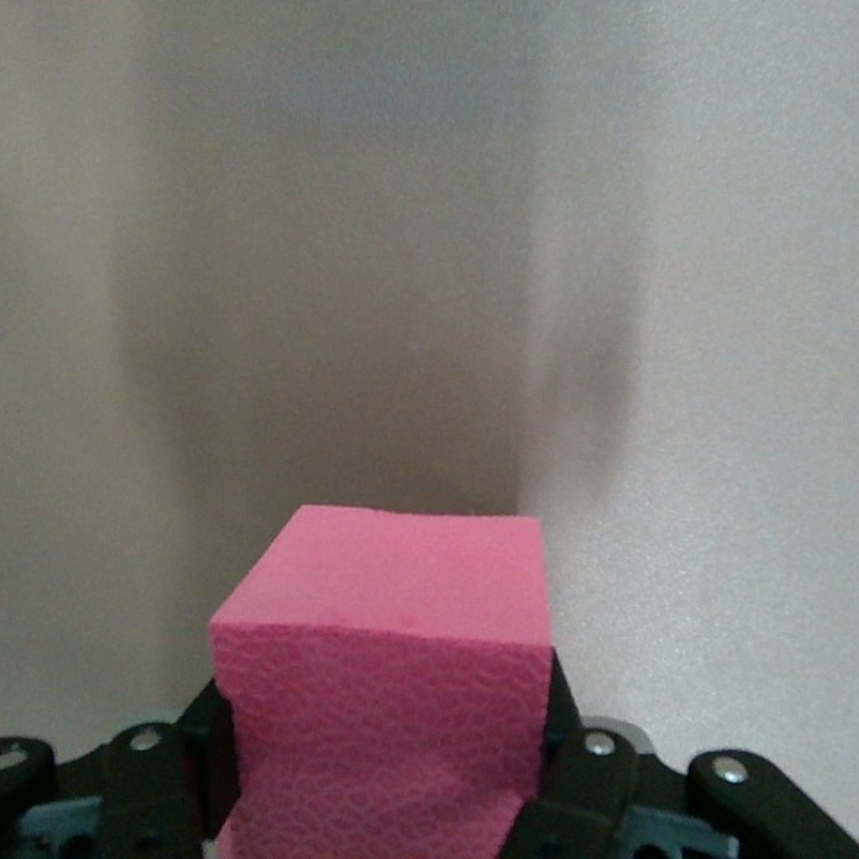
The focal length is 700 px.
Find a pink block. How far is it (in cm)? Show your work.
Position in the image: (382, 645)
Opposite edges: (217, 682), (548, 682)
Span in pixels = 548 - 217 = 331 px
Real span ≈ 5.9 cm
Distance from the camera = focal length * real span / span in pixels = 700 * 5.9 / 331 = 12.5 cm
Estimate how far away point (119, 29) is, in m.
0.19
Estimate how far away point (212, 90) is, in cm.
19.2
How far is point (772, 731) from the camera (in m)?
0.20
